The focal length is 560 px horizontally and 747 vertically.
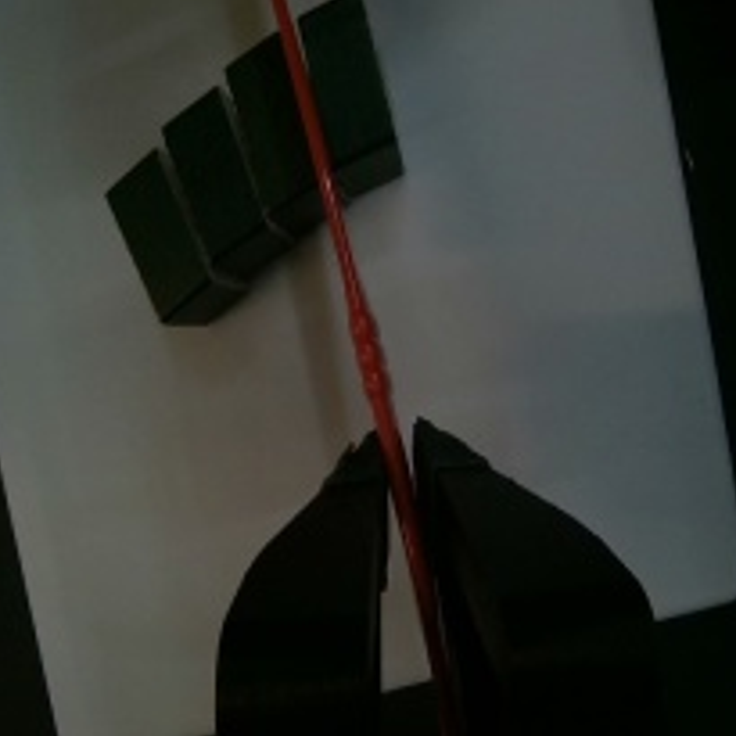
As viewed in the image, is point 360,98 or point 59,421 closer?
point 360,98

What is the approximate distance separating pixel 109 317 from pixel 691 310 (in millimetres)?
211

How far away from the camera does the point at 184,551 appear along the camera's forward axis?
214 mm

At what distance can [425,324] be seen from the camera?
0.657 feet

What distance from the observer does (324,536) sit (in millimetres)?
92

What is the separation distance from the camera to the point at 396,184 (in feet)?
0.660

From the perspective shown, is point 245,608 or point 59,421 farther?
point 59,421

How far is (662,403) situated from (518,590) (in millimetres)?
139

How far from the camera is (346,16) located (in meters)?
0.158

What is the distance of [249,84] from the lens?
0.163 metres

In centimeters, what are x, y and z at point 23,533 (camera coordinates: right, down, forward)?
(-13.7, 4.9, 22.3)

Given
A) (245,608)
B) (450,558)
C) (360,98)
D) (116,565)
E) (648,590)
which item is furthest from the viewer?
(116,565)

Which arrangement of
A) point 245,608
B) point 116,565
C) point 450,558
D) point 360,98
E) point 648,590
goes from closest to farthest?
1. point 245,608
2. point 450,558
3. point 360,98
4. point 648,590
5. point 116,565

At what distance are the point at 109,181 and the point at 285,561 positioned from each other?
0.566ft

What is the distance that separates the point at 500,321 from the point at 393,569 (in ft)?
0.252

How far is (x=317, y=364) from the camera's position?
205mm

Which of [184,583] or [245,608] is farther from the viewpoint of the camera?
[184,583]

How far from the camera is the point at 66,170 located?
0.716 feet

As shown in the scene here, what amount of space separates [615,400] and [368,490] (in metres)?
0.121

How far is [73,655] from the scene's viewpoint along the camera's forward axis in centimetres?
22.2

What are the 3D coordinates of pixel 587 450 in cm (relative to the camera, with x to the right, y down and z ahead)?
(7.6, 2.2, 19.3)

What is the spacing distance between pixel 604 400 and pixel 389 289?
81mm

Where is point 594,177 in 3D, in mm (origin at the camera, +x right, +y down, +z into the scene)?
(78, -49, 192)
